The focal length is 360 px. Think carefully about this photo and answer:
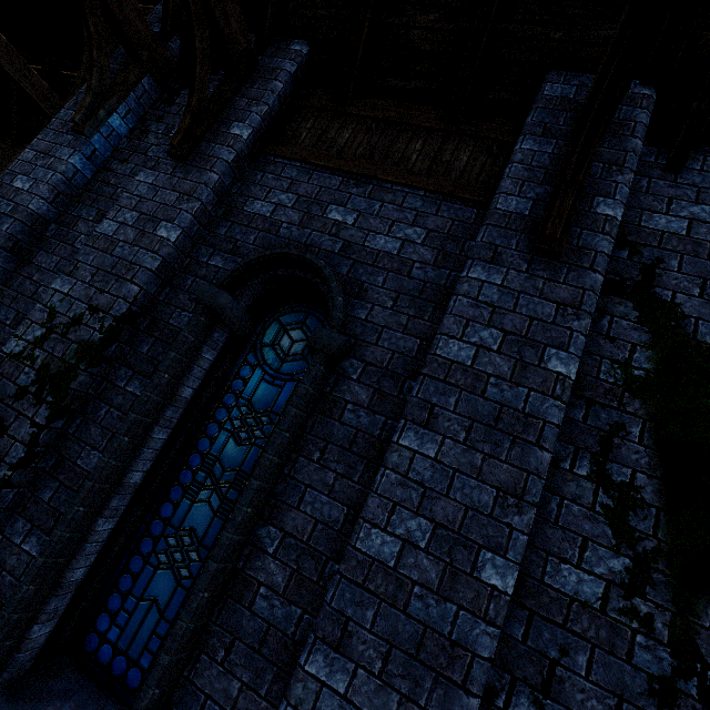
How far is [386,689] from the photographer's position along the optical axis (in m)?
2.09

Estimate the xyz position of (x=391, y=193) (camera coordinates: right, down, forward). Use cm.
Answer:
(38, -171, 376)

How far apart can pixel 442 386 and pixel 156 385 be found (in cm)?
241

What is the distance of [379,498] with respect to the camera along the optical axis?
246 cm

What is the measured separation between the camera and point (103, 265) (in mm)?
3633

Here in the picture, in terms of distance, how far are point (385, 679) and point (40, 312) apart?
14.1 ft

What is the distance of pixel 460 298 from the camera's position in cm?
290

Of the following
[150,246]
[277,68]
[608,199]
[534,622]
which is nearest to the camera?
[534,622]

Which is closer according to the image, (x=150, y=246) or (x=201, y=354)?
(x=201, y=354)

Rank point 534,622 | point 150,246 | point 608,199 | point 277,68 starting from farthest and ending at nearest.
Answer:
point 277,68 > point 150,246 > point 608,199 > point 534,622

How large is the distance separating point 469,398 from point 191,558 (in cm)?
283

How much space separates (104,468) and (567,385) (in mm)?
3649

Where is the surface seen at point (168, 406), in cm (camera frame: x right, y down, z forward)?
(-169, 47, 321)

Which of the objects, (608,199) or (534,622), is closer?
(534,622)

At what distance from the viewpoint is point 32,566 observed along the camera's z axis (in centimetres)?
267

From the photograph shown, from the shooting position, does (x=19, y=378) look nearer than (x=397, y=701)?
No

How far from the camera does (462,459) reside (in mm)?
2467

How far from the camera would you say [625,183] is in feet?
9.99

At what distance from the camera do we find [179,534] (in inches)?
130

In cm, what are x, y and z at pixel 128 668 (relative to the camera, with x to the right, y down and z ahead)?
(-190, 263, 297)

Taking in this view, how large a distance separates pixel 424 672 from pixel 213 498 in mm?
2221

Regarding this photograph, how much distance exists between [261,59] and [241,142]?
139cm

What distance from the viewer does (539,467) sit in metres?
2.38
